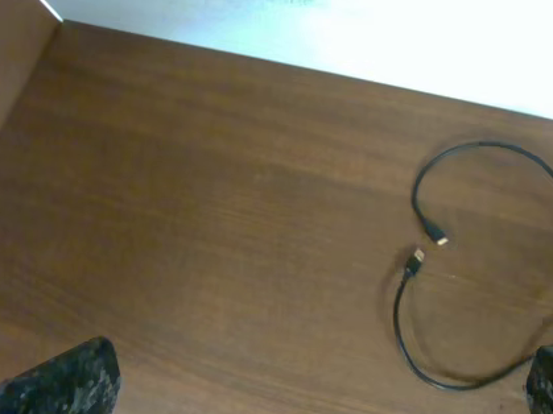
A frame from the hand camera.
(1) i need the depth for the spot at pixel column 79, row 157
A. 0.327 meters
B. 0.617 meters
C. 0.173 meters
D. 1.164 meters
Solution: B
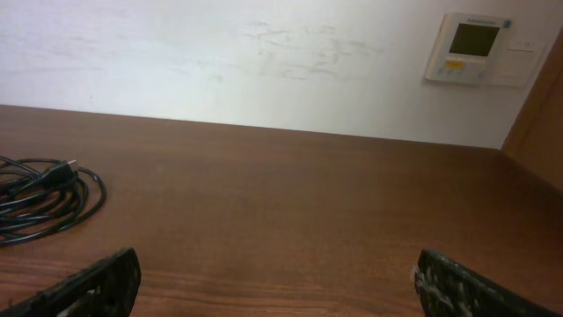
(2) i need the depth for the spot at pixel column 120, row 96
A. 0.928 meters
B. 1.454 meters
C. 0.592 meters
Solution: C
